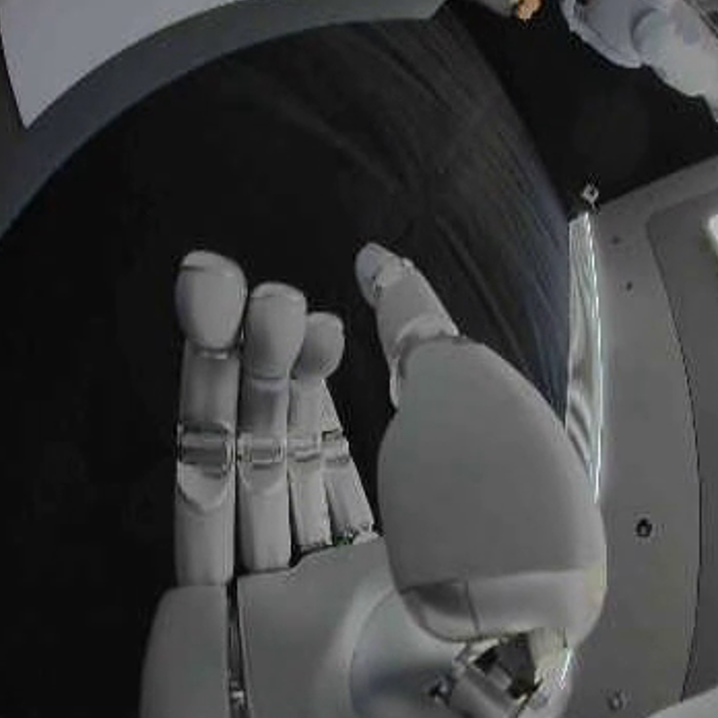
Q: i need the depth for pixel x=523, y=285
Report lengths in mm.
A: about 1398 millimeters
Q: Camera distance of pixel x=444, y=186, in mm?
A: about 1085 millimeters
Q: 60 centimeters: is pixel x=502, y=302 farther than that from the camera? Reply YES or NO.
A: YES
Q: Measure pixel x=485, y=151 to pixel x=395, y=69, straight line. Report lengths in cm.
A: about 69.2 centimeters
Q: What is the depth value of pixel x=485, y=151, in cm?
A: about 138.9 centimeters
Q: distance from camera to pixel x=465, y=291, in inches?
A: about 41.8 inches
